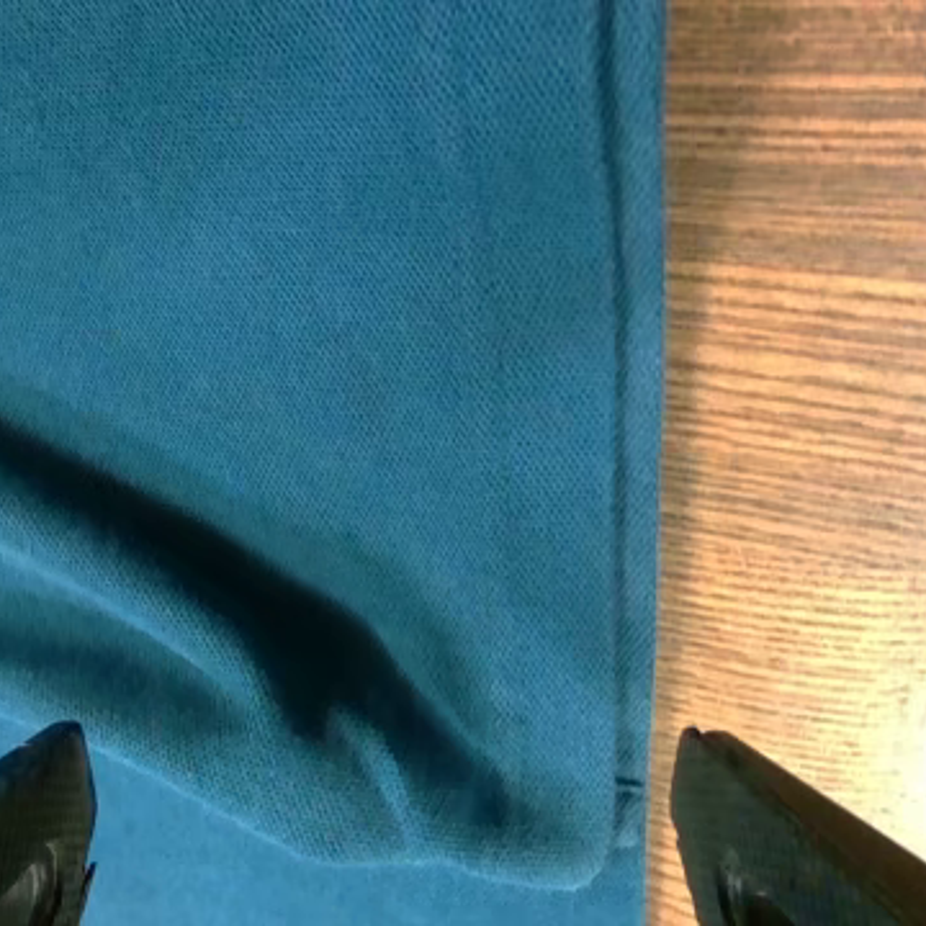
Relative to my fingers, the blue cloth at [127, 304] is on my left.
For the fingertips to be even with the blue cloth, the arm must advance 7.0 centimeters.
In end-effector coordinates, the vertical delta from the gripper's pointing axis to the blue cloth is 3.6 centimeters up.
